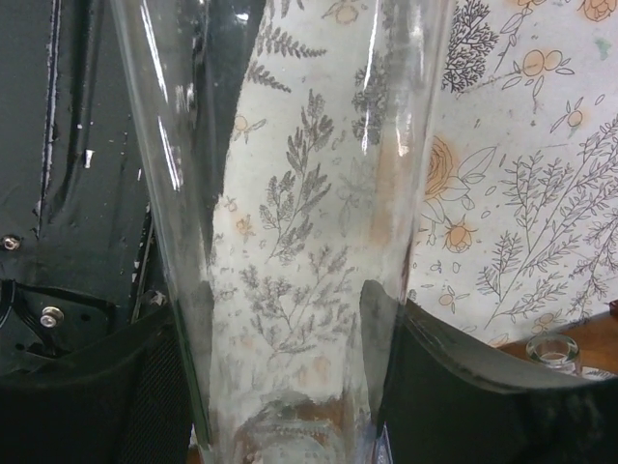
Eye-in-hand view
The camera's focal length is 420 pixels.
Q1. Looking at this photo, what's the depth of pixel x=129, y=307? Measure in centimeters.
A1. About 27.8 cm

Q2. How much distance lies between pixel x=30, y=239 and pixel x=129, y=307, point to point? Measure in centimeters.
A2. About 7.4 cm

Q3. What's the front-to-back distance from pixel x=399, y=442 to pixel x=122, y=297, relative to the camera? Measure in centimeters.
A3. About 17.0 cm

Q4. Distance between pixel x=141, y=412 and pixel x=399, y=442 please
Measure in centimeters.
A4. About 6.3 cm

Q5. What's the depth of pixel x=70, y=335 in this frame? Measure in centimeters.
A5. About 27.7 cm

